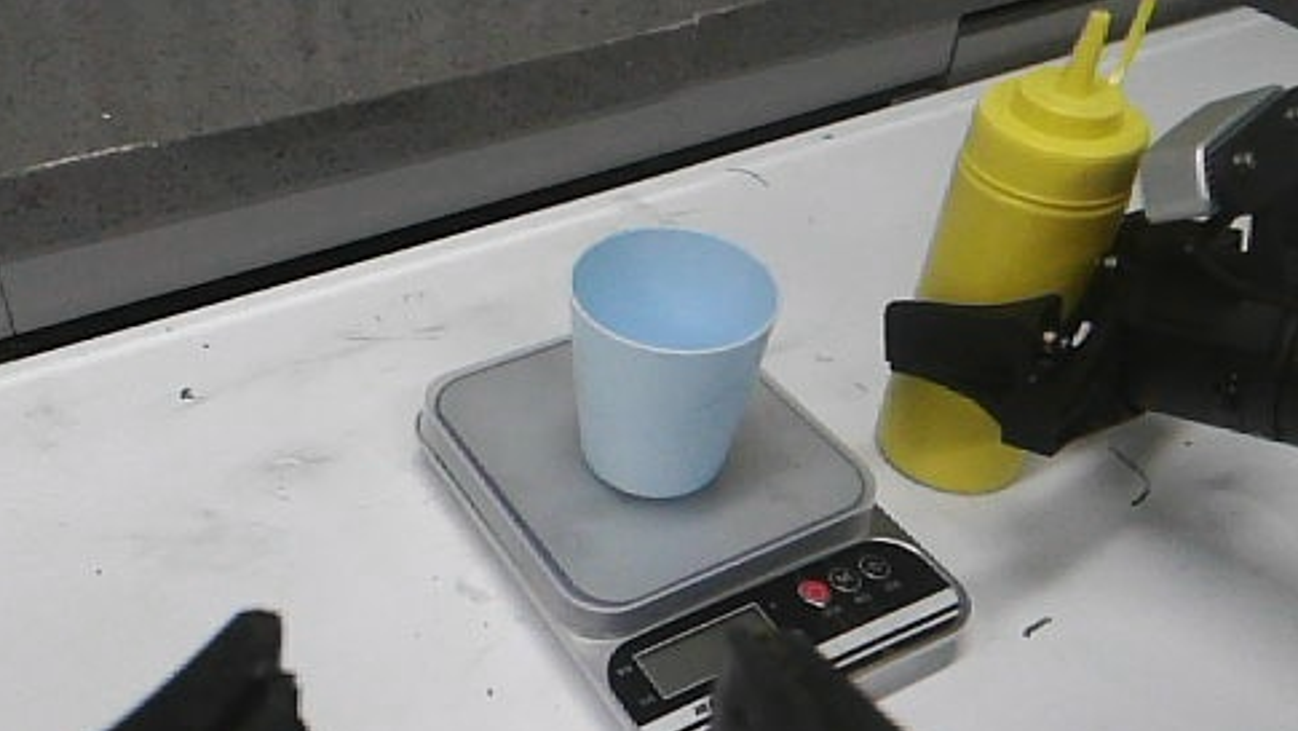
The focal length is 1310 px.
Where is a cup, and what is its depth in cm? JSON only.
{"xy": [675, 306], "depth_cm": 50.7}
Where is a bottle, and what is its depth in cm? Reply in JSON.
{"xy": [1039, 194], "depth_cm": 46.3}
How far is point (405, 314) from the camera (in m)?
0.65
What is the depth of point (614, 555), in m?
0.48
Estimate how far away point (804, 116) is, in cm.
80.7
